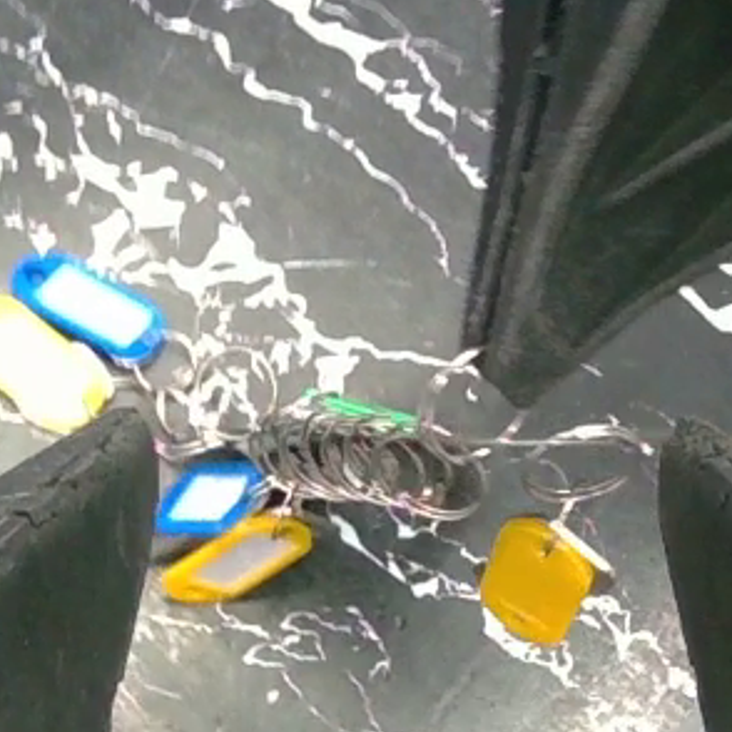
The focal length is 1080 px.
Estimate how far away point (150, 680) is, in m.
0.281
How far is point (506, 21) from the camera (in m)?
0.167
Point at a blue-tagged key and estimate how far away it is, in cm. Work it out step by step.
Position in the image: (85, 305)
Endpoints: (17, 265), (159, 348)
Size in the image = √((159 − 17)² + (348 − 265)²) = 164 px
True size ≈ 5.1 cm
Distance from the camera = focal length × true size / size in the image = 1080 × 5.1 / 164 = 33.6 cm
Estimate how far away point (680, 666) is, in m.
0.310
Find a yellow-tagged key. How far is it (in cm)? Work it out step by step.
Position in the image: (48, 374)
Endpoints: (3, 394), (58, 332)
Size in the image = √((58 − 3)² + (394 − 332)²) = 83 px
True size ≈ 2.3 cm
Distance from the camera = focal length × true size / size in the image = 1080 × 2.3 / 83 = 29.9 cm
